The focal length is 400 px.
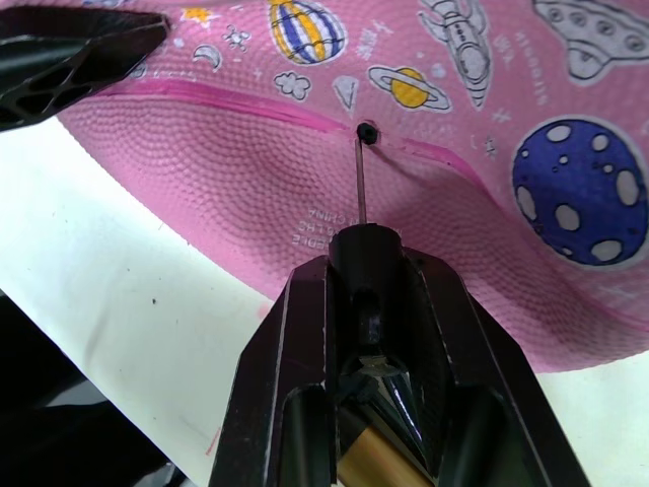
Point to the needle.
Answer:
(360,183)

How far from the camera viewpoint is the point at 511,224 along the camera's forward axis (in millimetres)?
91

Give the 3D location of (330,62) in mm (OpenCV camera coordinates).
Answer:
(1, -43, 96)

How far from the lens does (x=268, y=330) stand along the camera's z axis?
0.228 ft

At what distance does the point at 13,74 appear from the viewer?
0.289 ft

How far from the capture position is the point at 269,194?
0.11m

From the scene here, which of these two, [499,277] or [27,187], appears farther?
[27,187]

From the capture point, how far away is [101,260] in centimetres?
26.9

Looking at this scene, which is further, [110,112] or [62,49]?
[110,112]

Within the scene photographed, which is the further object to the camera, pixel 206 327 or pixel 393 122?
pixel 206 327

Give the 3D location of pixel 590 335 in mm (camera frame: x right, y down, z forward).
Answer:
(56, 21, 83)

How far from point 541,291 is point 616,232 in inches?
1.05

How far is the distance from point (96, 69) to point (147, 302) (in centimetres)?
18.0

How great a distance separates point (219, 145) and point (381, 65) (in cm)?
5.0

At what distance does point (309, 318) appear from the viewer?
7.0cm

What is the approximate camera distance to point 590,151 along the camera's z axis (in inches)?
2.56

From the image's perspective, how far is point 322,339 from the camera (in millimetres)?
66

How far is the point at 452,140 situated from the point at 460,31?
0.083 feet
